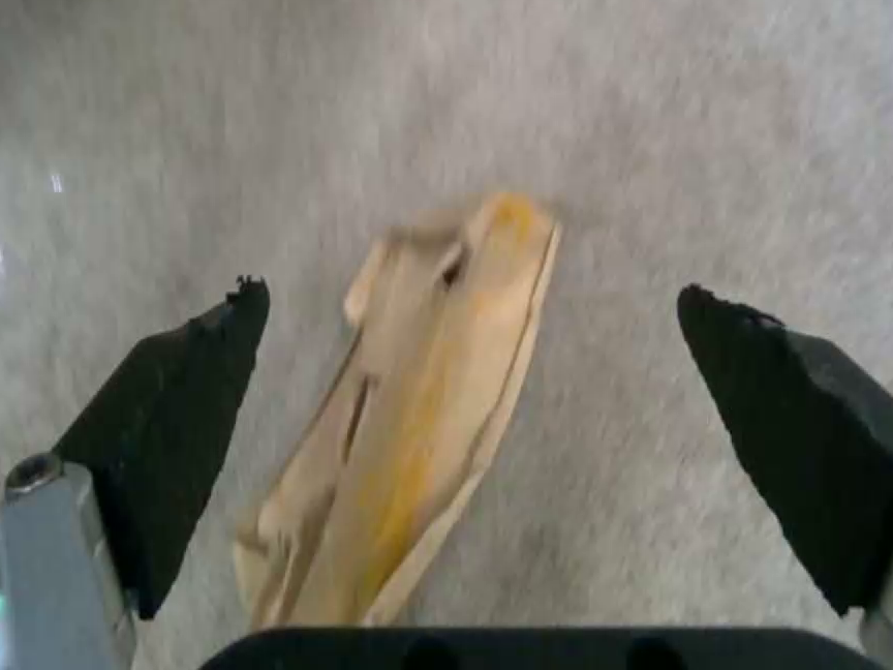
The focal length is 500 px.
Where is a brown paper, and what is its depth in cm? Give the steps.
Location: (336, 549)
Opposite edges: (333, 387), (491, 459)
Size in pixels = sqrt((491 - 333)^2 + (459 - 387)^2) = 174 px
Real size: about 7.3 cm
Distance from the camera = focal length * real size / size in pixels = 500 * 7.3 / 174 = 21.0 cm
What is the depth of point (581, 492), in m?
0.238
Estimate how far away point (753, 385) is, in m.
0.099
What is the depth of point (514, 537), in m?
0.230
